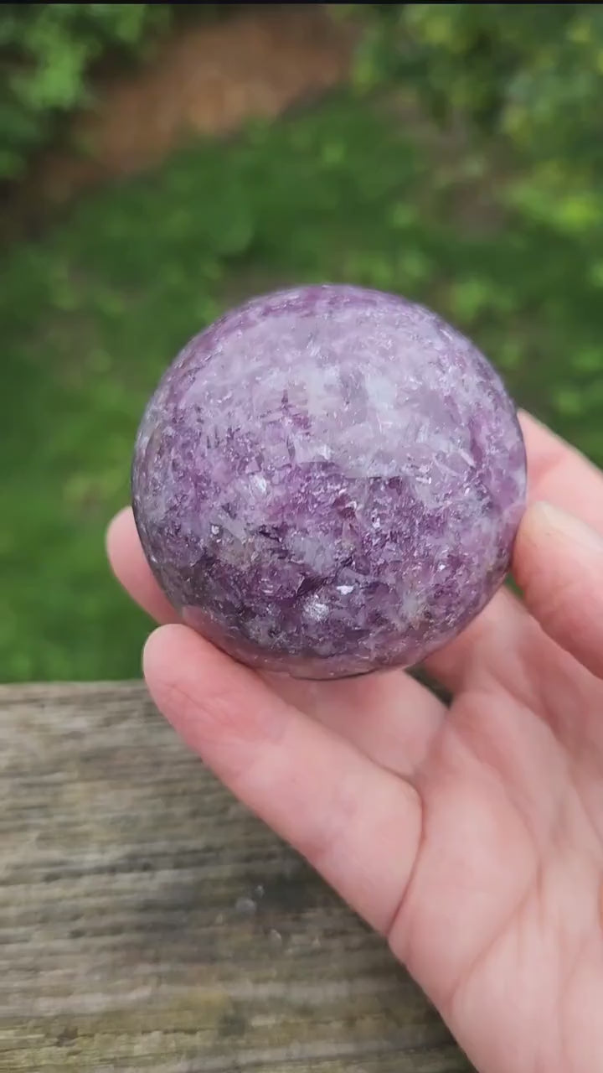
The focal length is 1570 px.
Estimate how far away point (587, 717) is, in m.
0.281
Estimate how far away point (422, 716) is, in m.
0.294
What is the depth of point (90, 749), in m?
0.288
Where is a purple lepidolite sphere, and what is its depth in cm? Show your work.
Position in the image: (328, 482)
Endpoints: (157, 578), (502, 386)
Apparent span = √((502 − 157)² + (578 − 386)²) = 395 px
True span ≈ 6.3 cm
Depth = focal length × true span / apparent span = 1570 × 6.3 / 395 = 25.0 cm
